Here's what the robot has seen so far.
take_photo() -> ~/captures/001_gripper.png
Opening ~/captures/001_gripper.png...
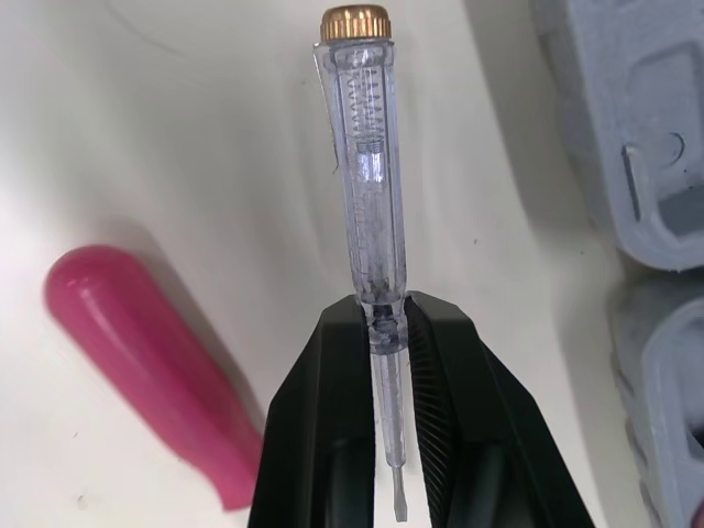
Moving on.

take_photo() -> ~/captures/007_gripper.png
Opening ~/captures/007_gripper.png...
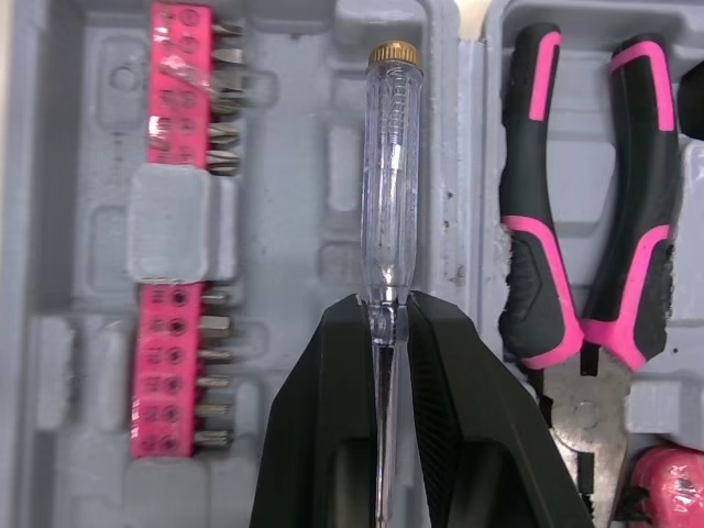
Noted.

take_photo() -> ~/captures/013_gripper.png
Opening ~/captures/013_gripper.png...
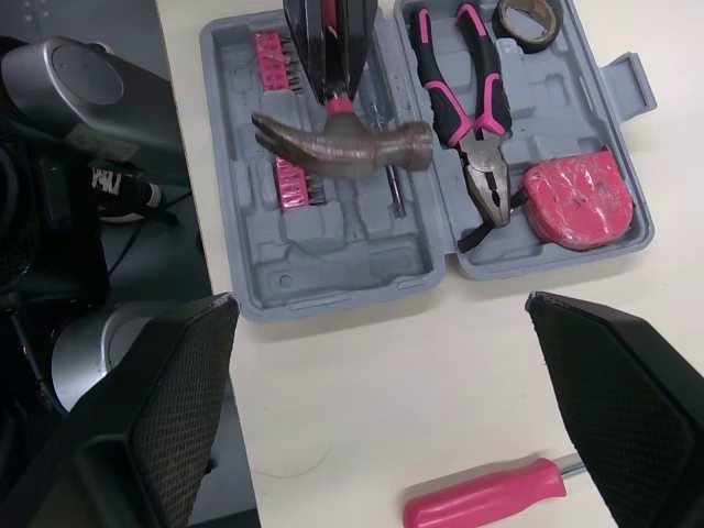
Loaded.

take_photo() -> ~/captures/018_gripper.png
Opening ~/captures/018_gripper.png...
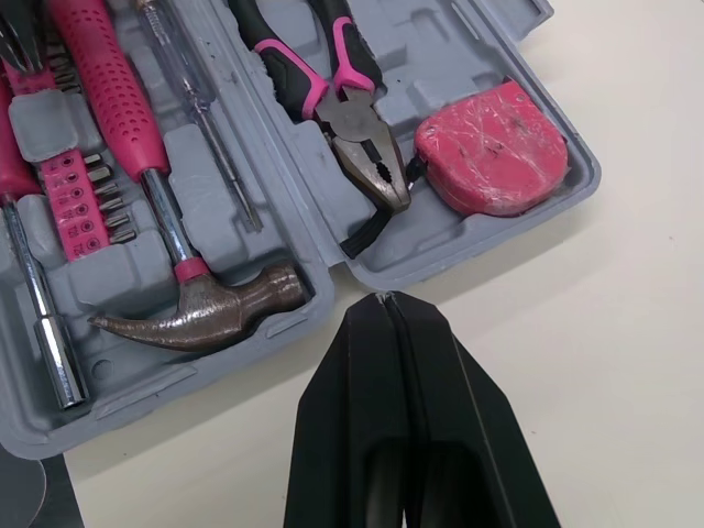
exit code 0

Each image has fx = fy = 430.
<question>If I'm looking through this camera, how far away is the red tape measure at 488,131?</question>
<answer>Approx. 17.9 cm</answer>
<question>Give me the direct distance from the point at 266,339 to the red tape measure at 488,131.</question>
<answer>Approx. 12.3 cm</answer>
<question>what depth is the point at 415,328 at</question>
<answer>Approx. 7.5 cm</answer>
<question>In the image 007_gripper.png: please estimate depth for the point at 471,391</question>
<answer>Approx. 6.4 cm</answer>
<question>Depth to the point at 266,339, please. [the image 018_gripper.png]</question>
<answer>Approx. 15.0 cm</answer>
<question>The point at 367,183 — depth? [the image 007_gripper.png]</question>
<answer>Approx. 10.5 cm</answer>
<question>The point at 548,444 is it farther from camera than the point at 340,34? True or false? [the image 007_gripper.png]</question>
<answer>False</answer>
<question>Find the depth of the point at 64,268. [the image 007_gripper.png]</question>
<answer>Approx. 12.0 cm</answer>
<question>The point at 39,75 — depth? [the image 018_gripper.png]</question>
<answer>Approx. 18.3 cm</answer>
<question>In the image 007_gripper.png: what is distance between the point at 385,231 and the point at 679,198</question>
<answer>Approx. 9.1 cm</answer>
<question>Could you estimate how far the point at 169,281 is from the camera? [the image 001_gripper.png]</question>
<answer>Approx. 11.3 cm</answer>
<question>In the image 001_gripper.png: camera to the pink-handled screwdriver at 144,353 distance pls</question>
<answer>Approx. 10.1 cm</answer>
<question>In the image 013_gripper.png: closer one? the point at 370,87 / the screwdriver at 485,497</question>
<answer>The screwdriver at 485,497</answer>
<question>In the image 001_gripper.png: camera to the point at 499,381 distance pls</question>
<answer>Approx. 6.9 cm</answer>
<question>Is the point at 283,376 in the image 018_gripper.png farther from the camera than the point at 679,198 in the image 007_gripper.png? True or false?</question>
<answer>True</answer>
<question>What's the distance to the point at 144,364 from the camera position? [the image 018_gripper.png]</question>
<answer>Approx. 16.1 cm</answer>
